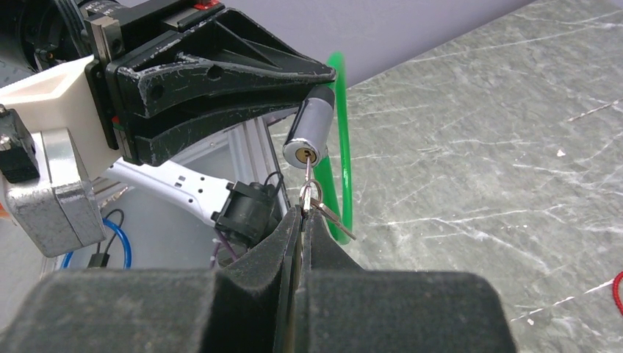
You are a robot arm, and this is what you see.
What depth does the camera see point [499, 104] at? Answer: About 563 mm.
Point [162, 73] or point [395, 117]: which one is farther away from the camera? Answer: Point [395, 117].
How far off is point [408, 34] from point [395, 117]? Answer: About 197 mm.
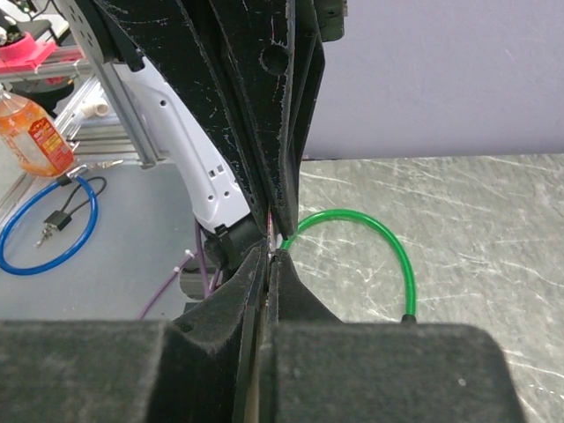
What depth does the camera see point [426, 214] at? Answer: About 602 mm.
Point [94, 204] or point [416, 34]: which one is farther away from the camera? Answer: Point [94, 204].
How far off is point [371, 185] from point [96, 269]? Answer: About 474 mm.
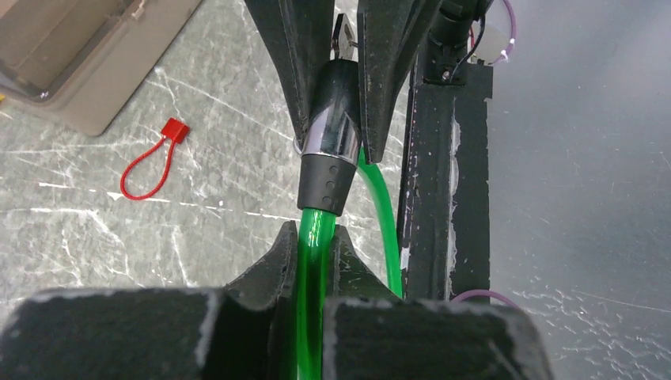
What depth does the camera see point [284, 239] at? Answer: About 120 mm.
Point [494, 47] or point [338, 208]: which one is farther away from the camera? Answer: Point [494, 47].
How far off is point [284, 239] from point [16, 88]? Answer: About 503 mm.
